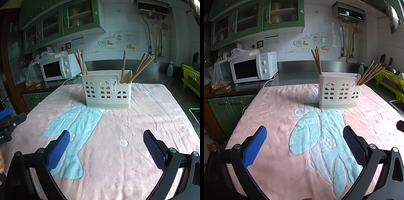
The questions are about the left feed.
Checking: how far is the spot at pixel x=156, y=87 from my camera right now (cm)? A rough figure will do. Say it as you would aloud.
Fifty-two centimetres
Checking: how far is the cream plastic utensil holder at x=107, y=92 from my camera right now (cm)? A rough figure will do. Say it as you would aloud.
Thirty-six centimetres
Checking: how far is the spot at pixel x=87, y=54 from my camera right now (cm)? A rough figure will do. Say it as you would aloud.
One hundred eleven centimetres
